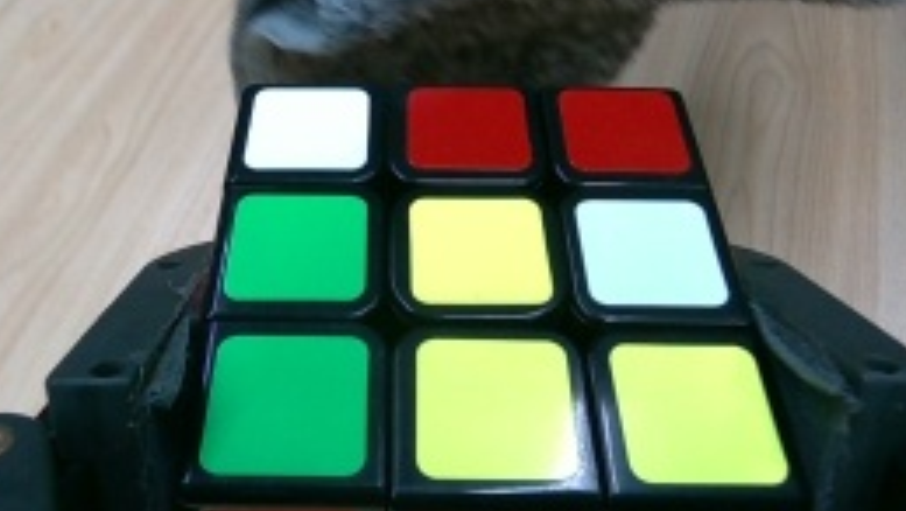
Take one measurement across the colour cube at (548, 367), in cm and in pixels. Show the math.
Physical size ≈ 5.5 cm
Endpoints: (204, 367), (764, 367)
Size in pixels = 764 - 204 = 560 px
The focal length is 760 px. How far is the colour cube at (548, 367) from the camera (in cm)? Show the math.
Depth = focal length · physical size / size in pixels = 760 · 5.5 / 560 = 7.5 cm
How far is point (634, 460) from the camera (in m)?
0.068
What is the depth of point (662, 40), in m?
0.277
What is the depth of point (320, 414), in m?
0.072
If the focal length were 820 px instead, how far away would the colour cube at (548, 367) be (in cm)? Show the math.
Depth = focal length · physical size / size in pixels = 820 · 5.5 / 560 = 8.1 cm
